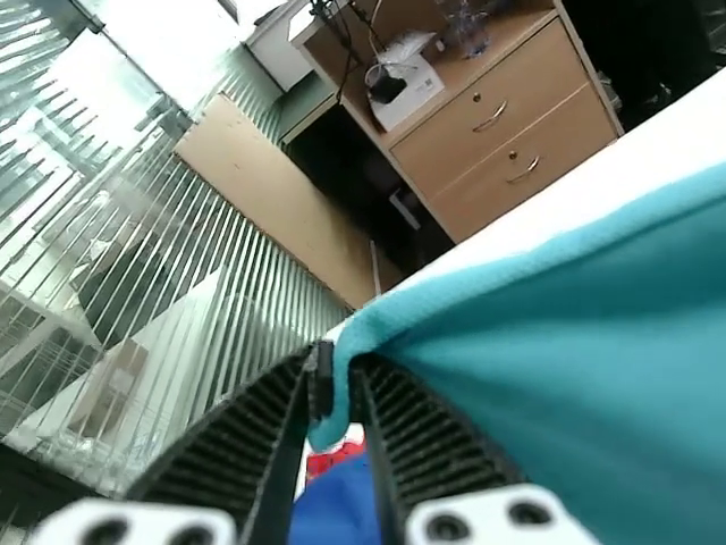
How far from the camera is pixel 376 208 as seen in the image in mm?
2246

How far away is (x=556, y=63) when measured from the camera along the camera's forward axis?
1.53m

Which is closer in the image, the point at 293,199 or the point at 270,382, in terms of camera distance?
the point at 270,382

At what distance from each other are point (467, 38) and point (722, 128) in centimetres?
139.5

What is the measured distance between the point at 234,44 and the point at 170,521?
2.34 meters

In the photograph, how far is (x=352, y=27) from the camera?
1.87 metres

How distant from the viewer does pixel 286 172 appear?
1.74 m

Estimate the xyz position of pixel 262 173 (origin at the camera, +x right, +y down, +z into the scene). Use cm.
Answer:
(-31.3, -31.1, 160.3)

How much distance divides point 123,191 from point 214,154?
38.2 centimetres

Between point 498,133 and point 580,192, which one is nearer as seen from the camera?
point 580,192

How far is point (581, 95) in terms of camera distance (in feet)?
5.21

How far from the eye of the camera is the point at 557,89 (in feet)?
5.16

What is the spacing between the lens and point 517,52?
1.51 metres

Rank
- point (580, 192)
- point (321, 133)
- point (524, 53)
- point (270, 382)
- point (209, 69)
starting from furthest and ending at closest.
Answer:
point (321, 133)
point (209, 69)
point (524, 53)
point (580, 192)
point (270, 382)

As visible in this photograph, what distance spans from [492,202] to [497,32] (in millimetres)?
539

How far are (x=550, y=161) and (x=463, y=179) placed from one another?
0.29 metres

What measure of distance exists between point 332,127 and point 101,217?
124.6 cm

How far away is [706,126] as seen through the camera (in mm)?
497

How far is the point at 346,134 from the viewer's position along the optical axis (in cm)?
211.4

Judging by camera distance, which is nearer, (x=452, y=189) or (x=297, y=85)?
(x=452, y=189)

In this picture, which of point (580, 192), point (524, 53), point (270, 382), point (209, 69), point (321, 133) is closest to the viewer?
point (270, 382)

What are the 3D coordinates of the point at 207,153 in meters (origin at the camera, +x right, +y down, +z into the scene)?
(-0.430, -0.328, 1.419)

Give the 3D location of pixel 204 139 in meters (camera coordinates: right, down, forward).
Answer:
(-0.445, -0.377, 1.448)
